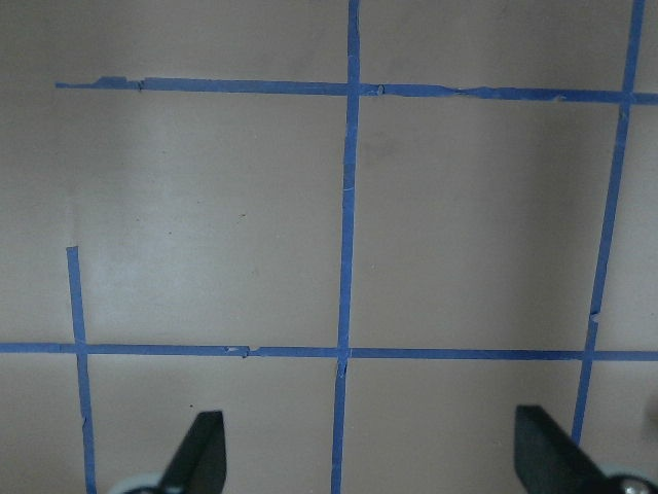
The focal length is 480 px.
The vector from the surface at (524, 301) to the surface at (504, 139) has a length of 152mm.
The photo places the surface at (466, 157) at a depth of 421mm.
The estimated distance from the surface at (181, 327) to the surface at (466, 157) is 303mm.
The scene depth at the surface at (459, 308) is 451mm.
A straight line from the surface at (459, 308) to the surface at (246, 111) would be 263mm long.
